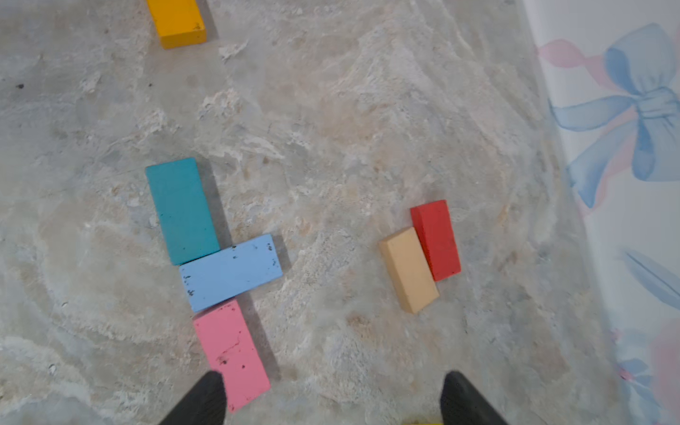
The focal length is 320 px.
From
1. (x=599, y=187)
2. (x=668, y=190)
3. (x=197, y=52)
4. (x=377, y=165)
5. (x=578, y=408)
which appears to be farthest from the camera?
(x=599, y=187)

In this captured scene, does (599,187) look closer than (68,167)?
No

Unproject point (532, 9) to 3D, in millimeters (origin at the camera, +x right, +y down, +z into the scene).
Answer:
(222, -219, 368)

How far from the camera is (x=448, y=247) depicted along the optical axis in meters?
0.277

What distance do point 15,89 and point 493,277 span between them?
383 millimetres

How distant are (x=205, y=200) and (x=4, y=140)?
0.112 metres

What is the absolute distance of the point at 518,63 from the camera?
346 mm

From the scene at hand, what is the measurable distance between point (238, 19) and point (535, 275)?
354mm

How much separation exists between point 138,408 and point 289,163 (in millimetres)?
174

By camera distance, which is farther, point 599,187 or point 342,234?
point 599,187

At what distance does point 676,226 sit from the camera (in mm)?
325

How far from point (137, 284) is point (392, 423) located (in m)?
0.214

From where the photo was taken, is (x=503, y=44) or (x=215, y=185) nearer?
(x=215, y=185)

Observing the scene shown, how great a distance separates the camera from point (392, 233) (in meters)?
0.272

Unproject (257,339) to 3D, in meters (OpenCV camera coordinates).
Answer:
(-0.058, 0.082, 0.224)

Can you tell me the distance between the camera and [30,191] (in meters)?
0.182

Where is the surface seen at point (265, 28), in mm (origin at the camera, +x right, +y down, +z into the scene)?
(-57, -131, 241)

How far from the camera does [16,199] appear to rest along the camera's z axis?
0.179 meters

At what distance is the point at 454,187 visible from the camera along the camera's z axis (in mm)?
301

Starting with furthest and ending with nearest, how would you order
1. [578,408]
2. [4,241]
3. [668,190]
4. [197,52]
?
[578,408] > [668,190] > [197,52] > [4,241]

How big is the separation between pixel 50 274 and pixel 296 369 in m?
0.161

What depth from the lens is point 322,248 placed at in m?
0.247

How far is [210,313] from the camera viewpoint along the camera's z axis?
20.0 cm
